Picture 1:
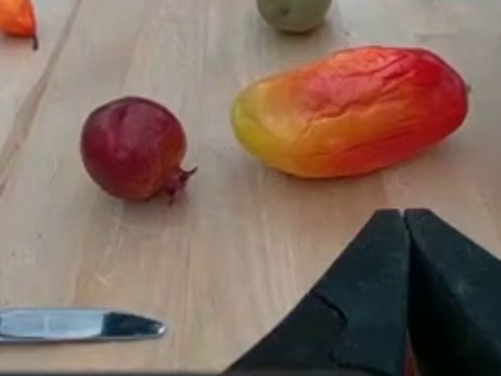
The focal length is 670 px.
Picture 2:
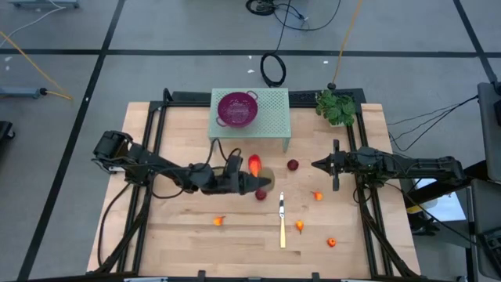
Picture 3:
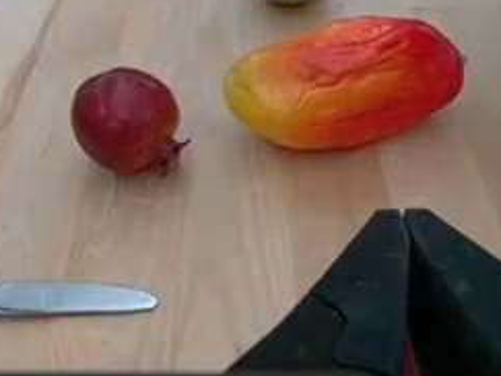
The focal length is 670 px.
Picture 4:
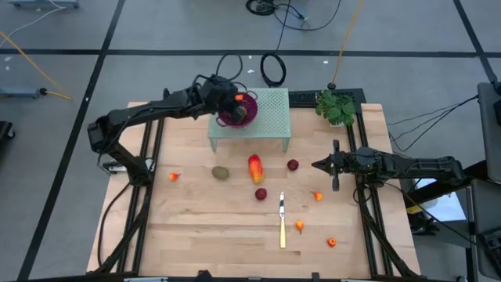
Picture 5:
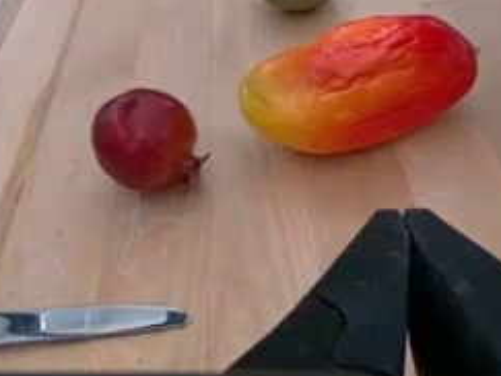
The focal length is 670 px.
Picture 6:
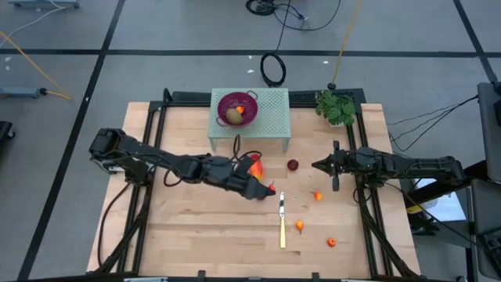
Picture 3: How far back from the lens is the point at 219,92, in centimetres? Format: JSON {"estimate_cm": 38.0}
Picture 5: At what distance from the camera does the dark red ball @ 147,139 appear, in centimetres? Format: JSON {"estimate_cm": 31.2}
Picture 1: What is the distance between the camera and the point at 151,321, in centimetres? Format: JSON {"estimate_cm": 28.4}
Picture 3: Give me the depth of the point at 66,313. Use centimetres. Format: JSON {"estimate_cm": 27.8}
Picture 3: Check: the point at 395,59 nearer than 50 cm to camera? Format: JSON {"estimate": true}
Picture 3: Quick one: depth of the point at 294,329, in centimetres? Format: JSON {"estimate_cm": 6.7}
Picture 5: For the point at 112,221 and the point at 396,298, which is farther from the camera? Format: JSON {"estimate": "point at 112,221"}
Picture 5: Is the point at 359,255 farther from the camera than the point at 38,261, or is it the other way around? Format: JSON {"estimate": "point at 38,261"}
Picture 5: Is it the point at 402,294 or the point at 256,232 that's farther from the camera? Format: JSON {"estimate": "point at 256,232"}
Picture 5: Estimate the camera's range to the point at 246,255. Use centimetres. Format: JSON {"estimate_cm": 29.9}
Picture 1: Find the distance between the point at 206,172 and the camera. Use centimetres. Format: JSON {"estimate_cm": 35.2}
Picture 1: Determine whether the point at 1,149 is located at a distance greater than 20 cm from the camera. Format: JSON {"estimate": true}
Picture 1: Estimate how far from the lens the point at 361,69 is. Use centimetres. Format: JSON {"estimate_cm": 32.2}
